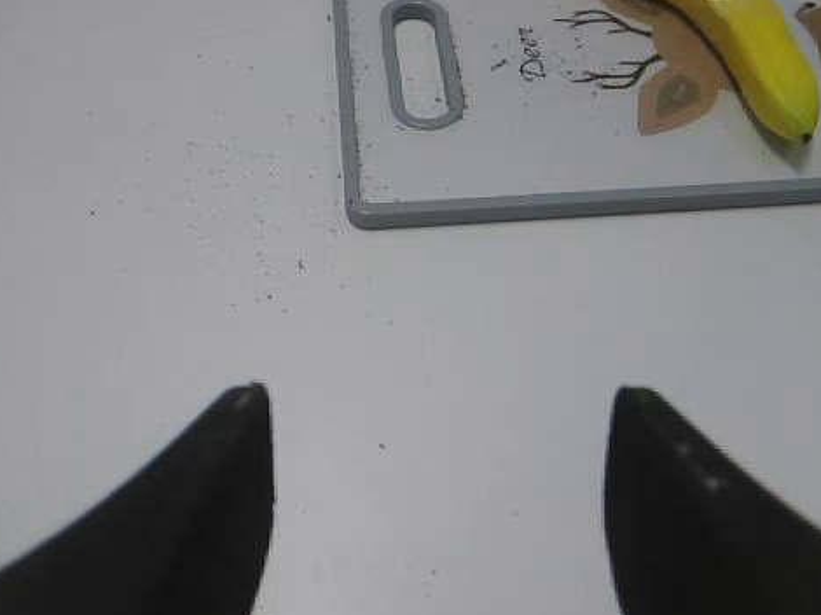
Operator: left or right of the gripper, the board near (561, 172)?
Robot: right
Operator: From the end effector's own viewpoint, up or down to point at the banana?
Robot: up
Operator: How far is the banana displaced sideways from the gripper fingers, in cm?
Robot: right by 15.9
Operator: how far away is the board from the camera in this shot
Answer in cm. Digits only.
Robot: 43.7
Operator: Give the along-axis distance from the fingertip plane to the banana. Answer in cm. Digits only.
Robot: 37.3
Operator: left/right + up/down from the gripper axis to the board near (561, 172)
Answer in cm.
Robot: right by 6.5, then down by 5.6
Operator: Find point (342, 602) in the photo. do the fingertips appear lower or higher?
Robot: higher
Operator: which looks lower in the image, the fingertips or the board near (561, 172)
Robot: the fingertips
